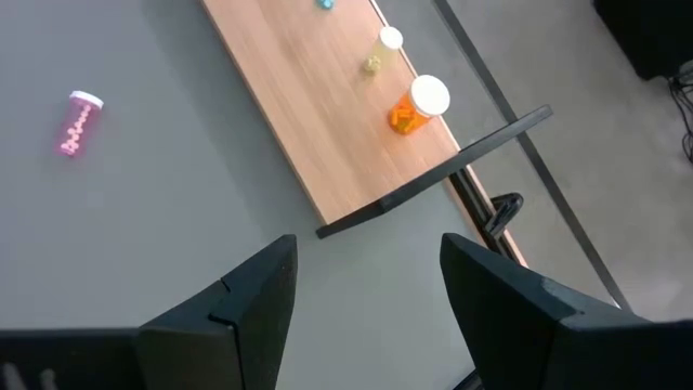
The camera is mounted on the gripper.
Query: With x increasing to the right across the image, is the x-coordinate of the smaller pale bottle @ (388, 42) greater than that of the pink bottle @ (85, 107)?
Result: Yes.
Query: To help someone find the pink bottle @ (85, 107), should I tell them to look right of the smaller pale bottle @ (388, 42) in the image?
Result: No.
